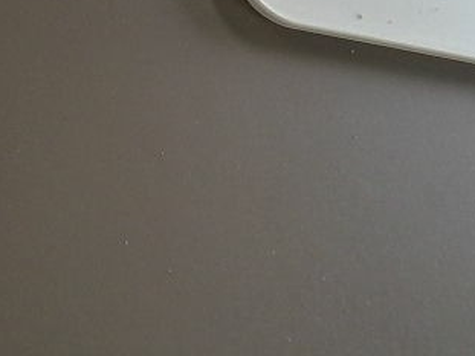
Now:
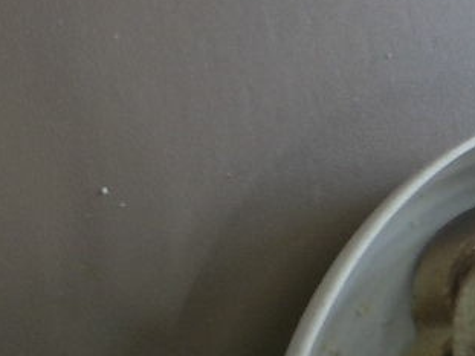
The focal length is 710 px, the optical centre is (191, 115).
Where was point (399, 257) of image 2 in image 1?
out of view
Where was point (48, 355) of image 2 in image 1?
out of view
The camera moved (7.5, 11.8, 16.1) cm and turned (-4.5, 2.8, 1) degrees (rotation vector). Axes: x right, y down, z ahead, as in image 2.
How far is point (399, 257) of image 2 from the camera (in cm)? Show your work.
Match in image 1: out of view, so can't triangulate
Depth: about 17.5 cm
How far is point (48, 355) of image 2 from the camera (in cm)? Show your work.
Match in image 1: out of view, so can't triangulate
Depth: about 15.4 cm
